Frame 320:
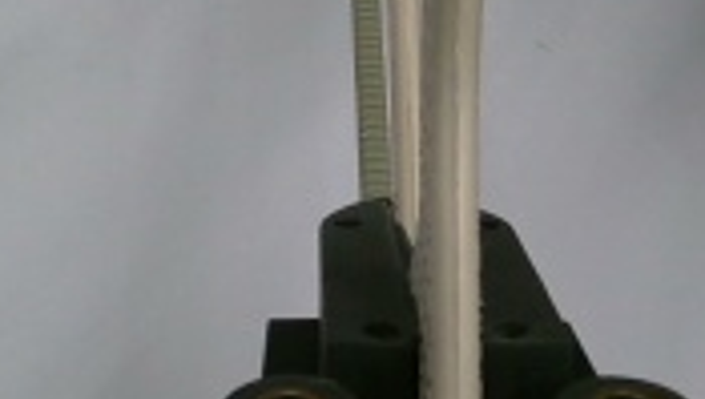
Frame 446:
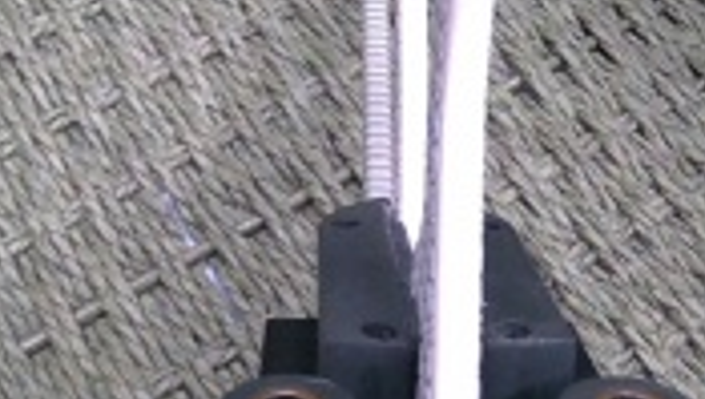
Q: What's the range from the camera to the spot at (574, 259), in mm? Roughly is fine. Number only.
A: 205
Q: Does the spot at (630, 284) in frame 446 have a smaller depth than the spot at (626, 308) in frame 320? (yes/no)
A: yes
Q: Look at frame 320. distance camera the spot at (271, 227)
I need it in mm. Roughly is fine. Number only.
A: 234
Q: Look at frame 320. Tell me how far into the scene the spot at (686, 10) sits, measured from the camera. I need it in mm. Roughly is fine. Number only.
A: 331
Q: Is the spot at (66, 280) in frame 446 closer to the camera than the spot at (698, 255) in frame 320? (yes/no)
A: yes
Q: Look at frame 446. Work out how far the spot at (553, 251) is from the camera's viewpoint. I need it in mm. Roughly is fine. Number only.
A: 205
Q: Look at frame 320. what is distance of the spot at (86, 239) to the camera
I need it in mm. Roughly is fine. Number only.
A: 219
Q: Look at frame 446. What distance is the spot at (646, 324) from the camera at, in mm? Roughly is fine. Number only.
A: 199
